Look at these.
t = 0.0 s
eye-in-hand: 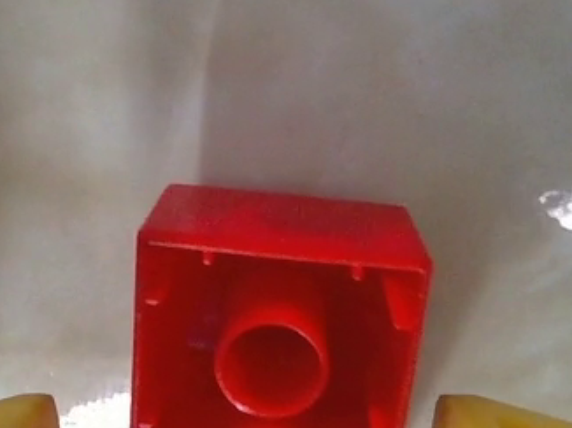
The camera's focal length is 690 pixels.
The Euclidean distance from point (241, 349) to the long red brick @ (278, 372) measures 5 millimeters.
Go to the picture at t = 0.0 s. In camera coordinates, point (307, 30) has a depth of 88 millimeters.
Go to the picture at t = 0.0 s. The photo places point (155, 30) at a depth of 88 millimeters.
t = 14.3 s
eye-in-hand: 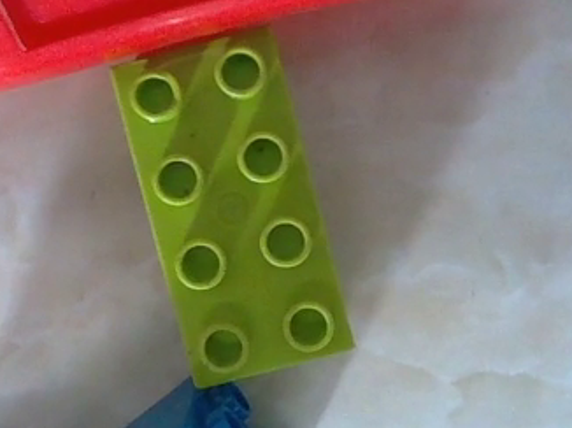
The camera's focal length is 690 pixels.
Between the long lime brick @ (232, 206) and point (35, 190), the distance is 48 millimeters.
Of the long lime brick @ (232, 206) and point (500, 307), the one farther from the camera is point (500, 307).
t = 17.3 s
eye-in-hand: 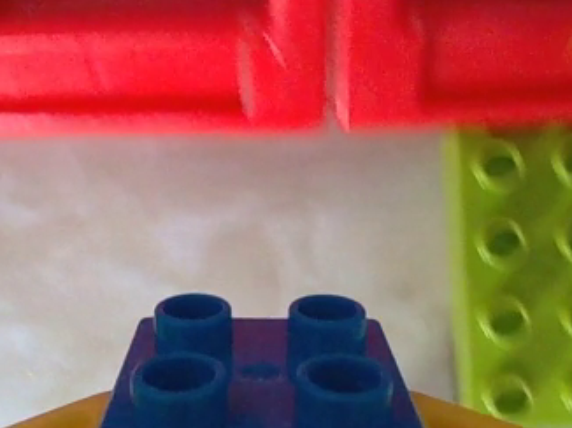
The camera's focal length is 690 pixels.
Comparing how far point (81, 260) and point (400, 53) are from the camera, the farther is point (81, 260).
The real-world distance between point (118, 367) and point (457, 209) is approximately 91 millimeters.
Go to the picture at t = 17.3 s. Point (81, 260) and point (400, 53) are 97 millimeters apart.
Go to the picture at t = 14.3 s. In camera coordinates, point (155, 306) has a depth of 150 millimeters.
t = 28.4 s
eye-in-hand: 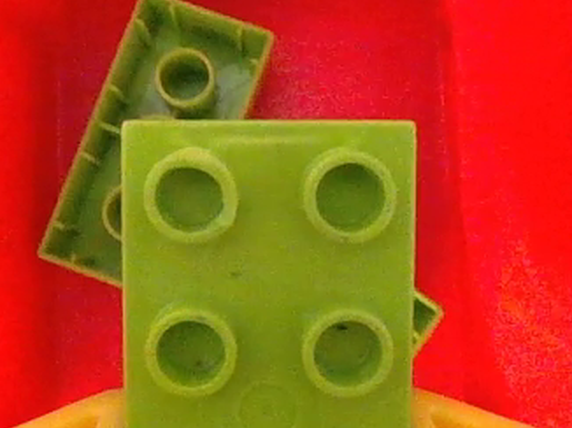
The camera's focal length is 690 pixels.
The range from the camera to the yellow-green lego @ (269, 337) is 74 millimeters.
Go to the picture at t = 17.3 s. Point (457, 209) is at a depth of 153 millimeters.
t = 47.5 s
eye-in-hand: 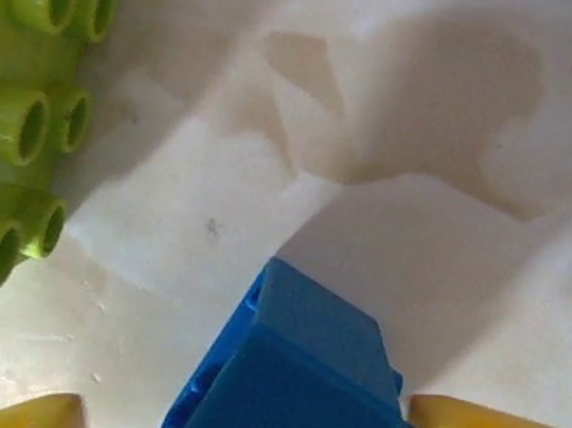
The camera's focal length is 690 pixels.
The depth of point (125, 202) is 105 millimeters.
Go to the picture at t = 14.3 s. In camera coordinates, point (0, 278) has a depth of 148 millimeters.
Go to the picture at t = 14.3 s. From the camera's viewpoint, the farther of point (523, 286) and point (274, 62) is point (523, 286).
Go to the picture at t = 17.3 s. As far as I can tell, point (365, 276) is 169 millimeters from the camera.
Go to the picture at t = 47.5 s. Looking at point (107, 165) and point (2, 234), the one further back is point (107, 165).
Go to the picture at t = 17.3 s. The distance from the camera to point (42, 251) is 172 millimeters.
